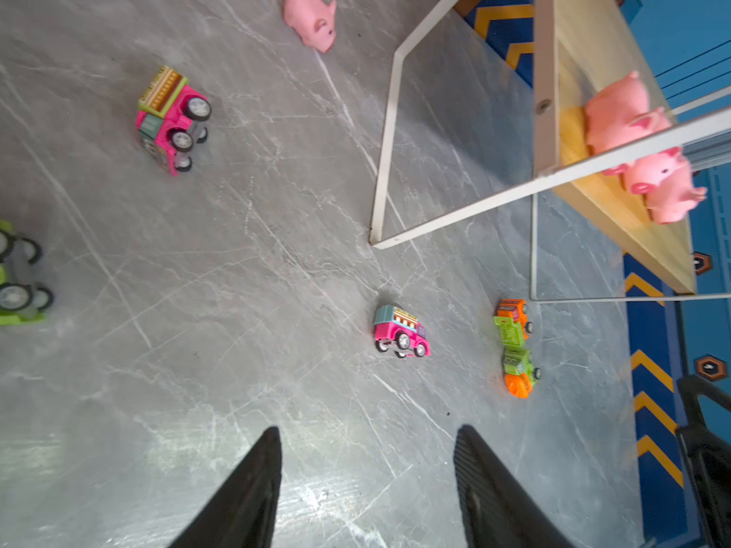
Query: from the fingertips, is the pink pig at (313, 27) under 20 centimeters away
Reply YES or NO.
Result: NO.
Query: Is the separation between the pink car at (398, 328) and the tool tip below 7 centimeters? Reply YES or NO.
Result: NO.
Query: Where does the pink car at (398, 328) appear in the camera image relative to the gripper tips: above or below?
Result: Above.
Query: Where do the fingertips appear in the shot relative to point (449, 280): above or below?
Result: Below.
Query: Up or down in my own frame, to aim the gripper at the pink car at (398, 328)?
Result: Down.
